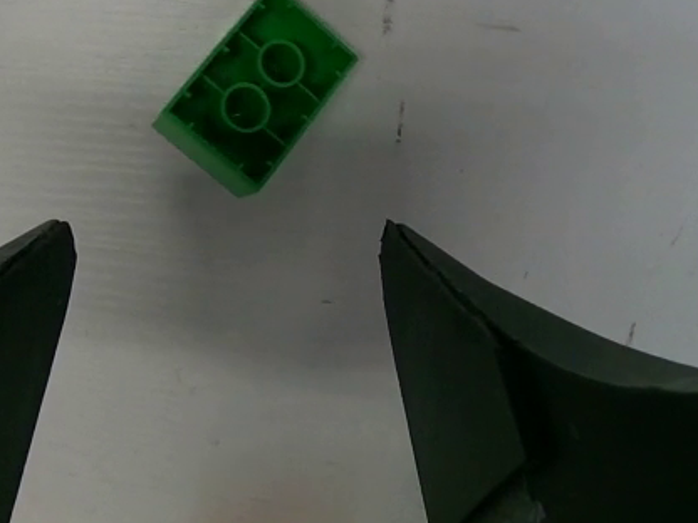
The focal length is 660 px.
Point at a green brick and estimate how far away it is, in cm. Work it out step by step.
Pixel: (265, 81)
Endpoints: (199, 164), (320, 19)
Size in the image = √((320 − 199)² + (164 − 19)²) = 189 px
Real size ≈ 5.0 cm
Distance = focal length × real size / size in the image = 660 × 5.0 / 189 = 17.5 cm
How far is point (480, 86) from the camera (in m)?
0.188
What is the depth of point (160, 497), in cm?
24.3
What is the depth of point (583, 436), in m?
0.061
